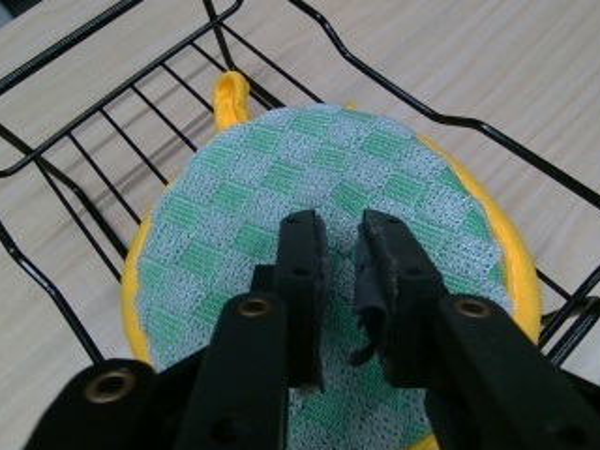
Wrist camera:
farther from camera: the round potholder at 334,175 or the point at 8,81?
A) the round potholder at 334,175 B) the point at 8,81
B)
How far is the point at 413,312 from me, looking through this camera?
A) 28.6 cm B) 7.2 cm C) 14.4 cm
B)
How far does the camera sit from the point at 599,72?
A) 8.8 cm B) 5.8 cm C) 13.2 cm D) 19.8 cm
D)
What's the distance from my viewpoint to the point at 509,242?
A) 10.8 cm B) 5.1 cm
A)
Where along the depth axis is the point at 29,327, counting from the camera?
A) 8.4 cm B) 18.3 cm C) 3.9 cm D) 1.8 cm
B)
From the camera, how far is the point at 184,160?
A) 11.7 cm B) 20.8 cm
B)
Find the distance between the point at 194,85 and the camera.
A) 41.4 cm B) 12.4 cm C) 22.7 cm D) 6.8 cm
C)
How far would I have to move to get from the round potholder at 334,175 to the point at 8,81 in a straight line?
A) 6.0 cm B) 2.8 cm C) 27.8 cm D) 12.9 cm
D)
